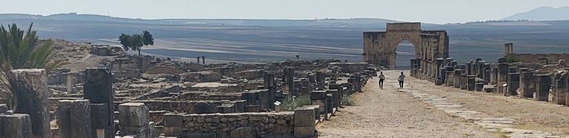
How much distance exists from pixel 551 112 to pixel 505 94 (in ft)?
40.3

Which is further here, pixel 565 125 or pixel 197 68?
pixel 197 68

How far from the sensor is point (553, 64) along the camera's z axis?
50.5m

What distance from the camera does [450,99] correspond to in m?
32.4

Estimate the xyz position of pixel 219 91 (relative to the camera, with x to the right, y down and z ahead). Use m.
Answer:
(-2.37, 0.80, 33.82)

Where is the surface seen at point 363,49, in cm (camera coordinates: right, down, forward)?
(660, -158, 7891)

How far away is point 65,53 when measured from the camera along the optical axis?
6429 centimetres

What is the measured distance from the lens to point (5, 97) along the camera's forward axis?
28.5 m

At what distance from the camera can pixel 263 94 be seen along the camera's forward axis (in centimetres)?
2566

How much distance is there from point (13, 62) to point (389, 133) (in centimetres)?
1884

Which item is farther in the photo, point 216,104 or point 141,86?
point 141,86

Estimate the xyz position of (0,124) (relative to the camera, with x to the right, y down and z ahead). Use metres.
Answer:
(-3.24, 0.64, 10.58)

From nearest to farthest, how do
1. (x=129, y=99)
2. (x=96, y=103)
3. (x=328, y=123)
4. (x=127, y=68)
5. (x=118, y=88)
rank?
(x=96, y=103)
(x=328, y=123)
(x=129, y=99)
(x=118, y=88)
(x=127, y=68)

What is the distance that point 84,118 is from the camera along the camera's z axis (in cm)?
1270

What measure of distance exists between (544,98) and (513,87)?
5.34 metres

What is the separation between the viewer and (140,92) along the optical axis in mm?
35086

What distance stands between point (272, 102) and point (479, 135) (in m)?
10.1

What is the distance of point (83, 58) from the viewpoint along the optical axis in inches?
2437

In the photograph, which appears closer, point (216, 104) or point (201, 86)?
point (216, 104)

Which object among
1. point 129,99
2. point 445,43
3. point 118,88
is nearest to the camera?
point 129,99

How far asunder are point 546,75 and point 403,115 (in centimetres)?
953

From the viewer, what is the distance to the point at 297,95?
103 feet

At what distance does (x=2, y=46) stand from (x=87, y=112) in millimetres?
20839
